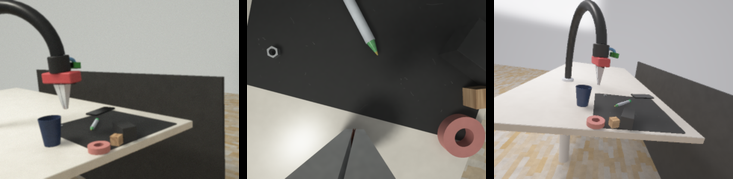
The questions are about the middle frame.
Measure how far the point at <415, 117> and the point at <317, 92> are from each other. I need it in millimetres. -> Roughly 175 mm.
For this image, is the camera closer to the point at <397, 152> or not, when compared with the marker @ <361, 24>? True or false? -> False.
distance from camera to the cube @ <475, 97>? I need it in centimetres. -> Roughly 22.2 cm.
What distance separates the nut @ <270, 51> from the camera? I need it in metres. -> Roughly 0.231 m.
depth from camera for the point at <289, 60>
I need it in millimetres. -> Roughly 237 mm.
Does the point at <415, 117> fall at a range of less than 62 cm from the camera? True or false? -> True.
